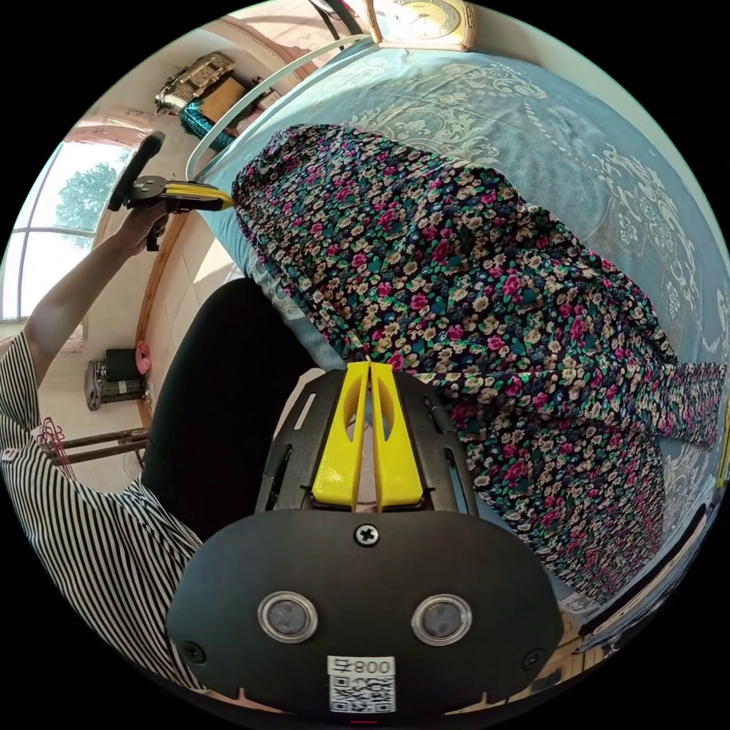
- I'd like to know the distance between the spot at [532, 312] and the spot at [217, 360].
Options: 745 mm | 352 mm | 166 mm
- 352 mm
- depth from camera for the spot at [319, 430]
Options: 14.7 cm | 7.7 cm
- 7.7 cm
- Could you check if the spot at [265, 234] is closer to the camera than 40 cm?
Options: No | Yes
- Yes
